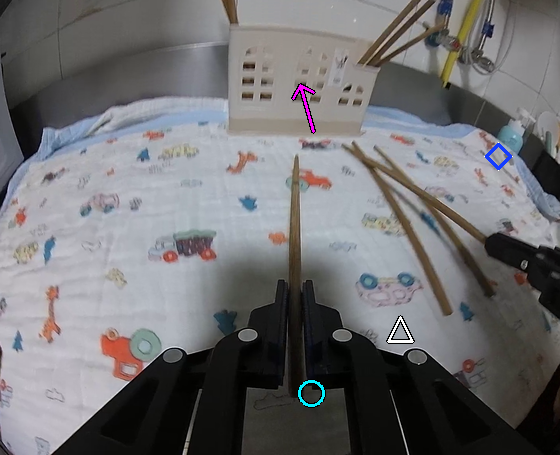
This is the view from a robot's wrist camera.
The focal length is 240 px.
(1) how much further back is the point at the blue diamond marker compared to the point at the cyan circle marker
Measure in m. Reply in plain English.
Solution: The point at the blue diamond marker is farther by 0.246 m.
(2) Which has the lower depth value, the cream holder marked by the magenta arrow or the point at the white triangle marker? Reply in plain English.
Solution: Pretty sure it's the point at the white triangle marker.
